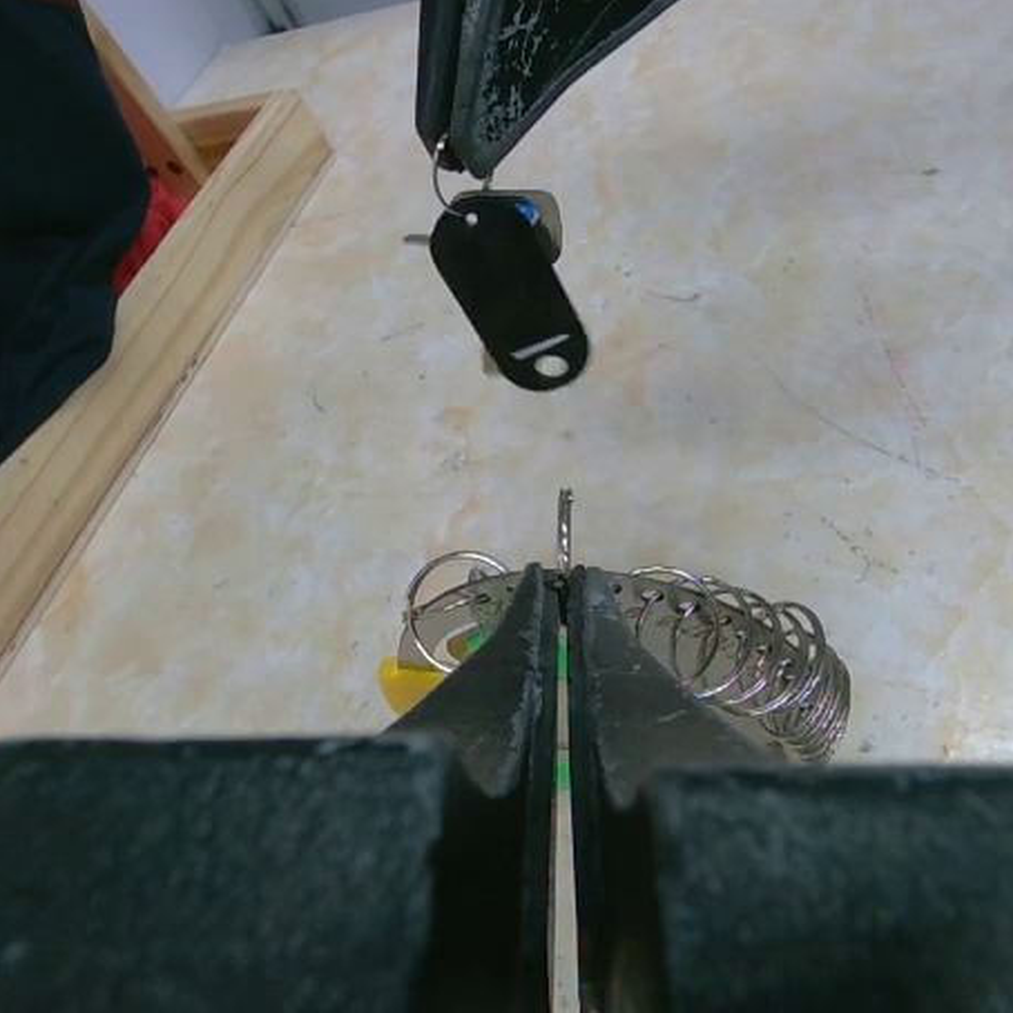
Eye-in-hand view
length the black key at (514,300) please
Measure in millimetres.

44 mm

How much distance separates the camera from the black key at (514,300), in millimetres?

179 mm

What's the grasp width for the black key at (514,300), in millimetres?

20 mm

